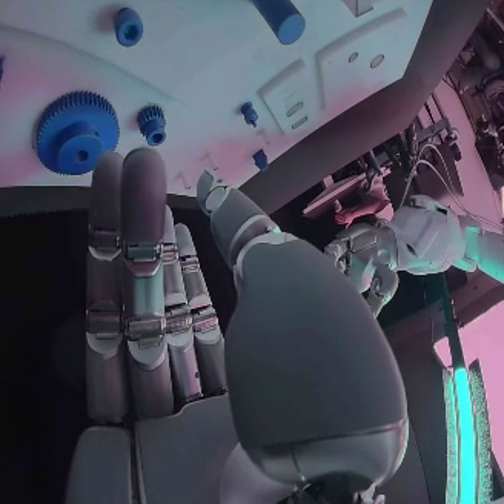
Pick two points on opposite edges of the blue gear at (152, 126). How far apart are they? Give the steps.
True size ≈ 2.6 cm
Endpoints: (147, 108), (159, 145)
Size in pixels = sqrt((159 - 147)^2 + (145 - 108)^2) = 39 px
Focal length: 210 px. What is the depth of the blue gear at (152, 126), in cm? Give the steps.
Depth = focal length * true size / size in pixels = 210 * 2.6 / 39 = 14.0 cm
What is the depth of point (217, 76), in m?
0.132
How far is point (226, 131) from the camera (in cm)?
21.0
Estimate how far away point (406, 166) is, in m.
0.625
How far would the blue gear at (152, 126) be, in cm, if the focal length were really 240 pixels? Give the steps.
Depth = focal length * true size / size in pixels = 240 * 2.6 / 39 = 16.0 cm
